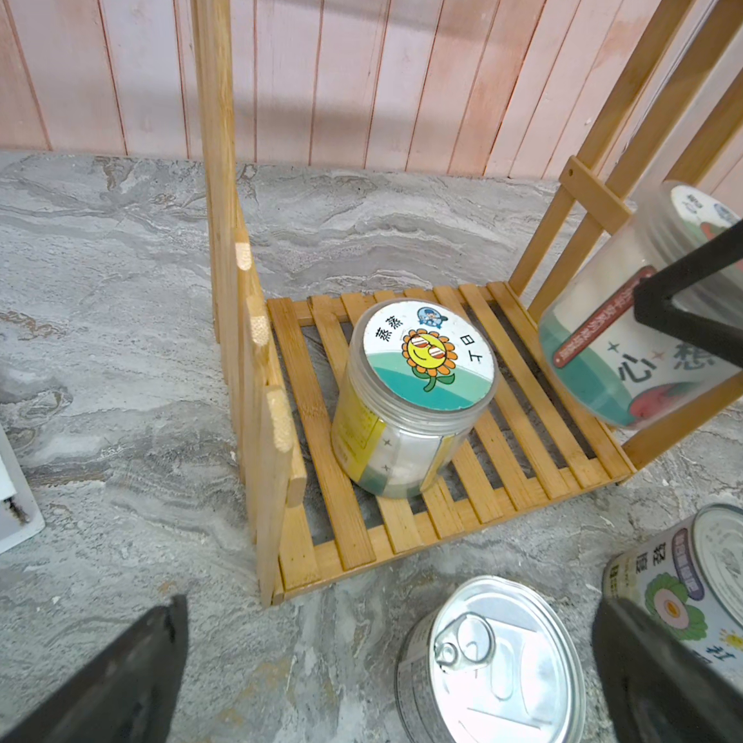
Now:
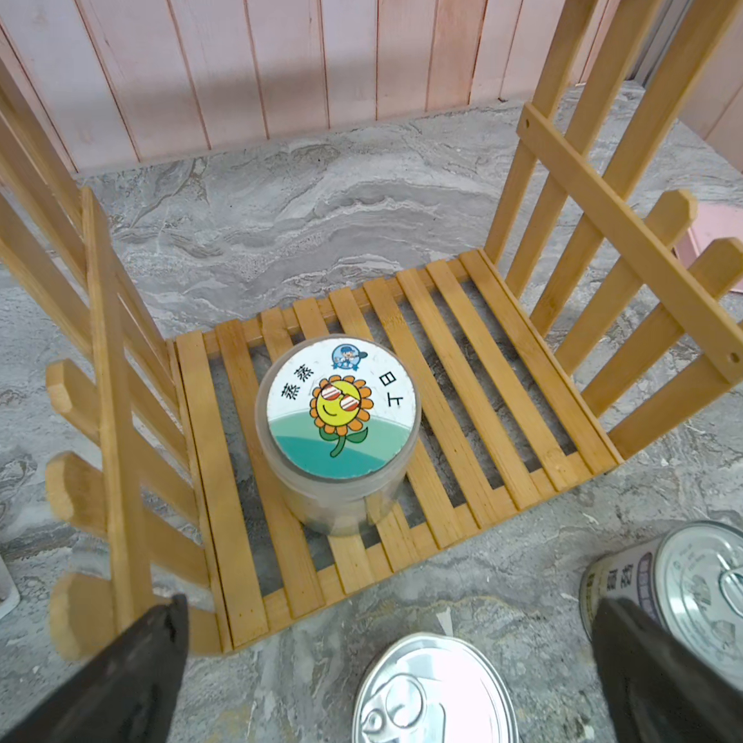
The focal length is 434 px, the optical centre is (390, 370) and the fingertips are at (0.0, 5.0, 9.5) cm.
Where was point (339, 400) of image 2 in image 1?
[427, 348]
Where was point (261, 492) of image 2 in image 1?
[314, 452]
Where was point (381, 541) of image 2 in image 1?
[427, 509]
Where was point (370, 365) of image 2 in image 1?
[451, 327]
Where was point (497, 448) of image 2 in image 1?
[529, 444]
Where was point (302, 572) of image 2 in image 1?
[354, 527]
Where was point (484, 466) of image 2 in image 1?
[518, 457]
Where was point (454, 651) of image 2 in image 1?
[518, 598]
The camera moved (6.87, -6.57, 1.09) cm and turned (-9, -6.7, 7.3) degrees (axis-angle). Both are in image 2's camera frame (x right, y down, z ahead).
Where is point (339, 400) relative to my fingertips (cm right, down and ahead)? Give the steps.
In image 1: (427, 348)
Lens distortion: small
Corrected for the turn = (427, 348) rotated by (9, 6.7, -7.3) degrees = (473, 270)
Parallax in x = 473 - 339 = 134 px
Pixels from centre = 473 - 390 = 83 px
Depth = (focal length * move right - pixels from centre * move ahead) / parallax = (434 * 6.87 - 83 * 1.09) / 134 = (2981.58 - 90.47) / 134 = 2891.11 / 134 = 21.6 cm
Right of the camera = (x - centre x) * depth / focal length = (339 - 390) * 21.6 / 434 = -2.5 cm
Down from the camera = (y - centre y) * depth / focal length = (400 - 370) * 21.6 / 434 = 1.5 cm
From the fingertips = (right, down, depth) - fingertips = (-2.5, 1.5, 21.6) - (0.0, 5.0, 9.5) = (-2.5, -3.5, 12.1) cm
Would closing now pinch that exact spot? no
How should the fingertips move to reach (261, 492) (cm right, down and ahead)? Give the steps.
In image 1: (314, 452)
Lens distortion: small
Corrected for the turn = (314, 452) rotated by (9, 6.7, -7.3) degrees = (373, 388)
Parallax in x = 373 - 261 = 112 px
Pixels from centre = 373 - 390 = -17 px
Depth = (focal length * move right - pixels from centre * move ahead) / parallax = (434 * 6.87 - (-17) * 1.09) / 112 = (2981.58 - (-18.53)) / 112 = 3000.11 / 112 = 26.8 cm
Right of the camera: about -7.9 cm
Down from the camera: about 7.0 cm
From the fingertips = (right, down, depth) - fingertips = (-7.9, 7.0, 26.8) - (0.0, 5.0, 9.5) = (-7.9, 2.0, 17.3) cm
Would closing now pinch that exact spot? no
